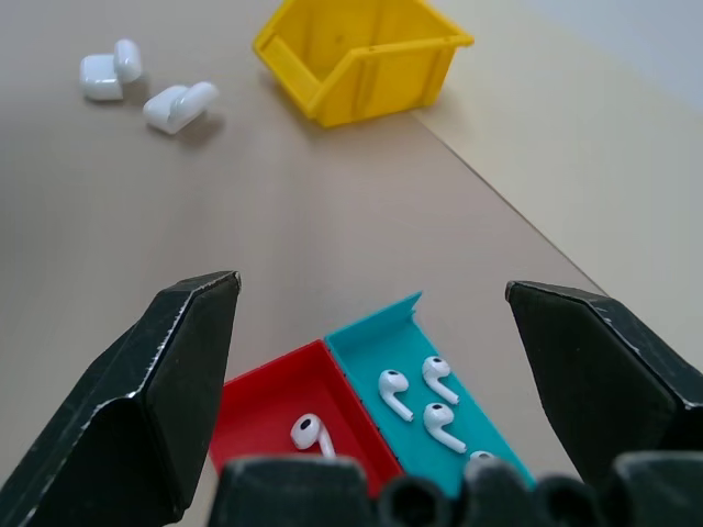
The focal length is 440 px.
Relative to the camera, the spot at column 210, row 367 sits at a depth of 7.8 centimetres.
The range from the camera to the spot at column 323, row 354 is 23.6 centimetres.
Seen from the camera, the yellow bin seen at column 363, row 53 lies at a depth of 34.8 centimetres.
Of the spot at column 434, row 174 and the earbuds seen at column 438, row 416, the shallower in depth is the earbuds seen at column 438, row 416.
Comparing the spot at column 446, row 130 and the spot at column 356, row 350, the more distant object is the spot at column 446, row 130.
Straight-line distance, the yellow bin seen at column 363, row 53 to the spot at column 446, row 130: 12.9 centimetres.
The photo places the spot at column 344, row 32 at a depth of 44.8 centimetres.
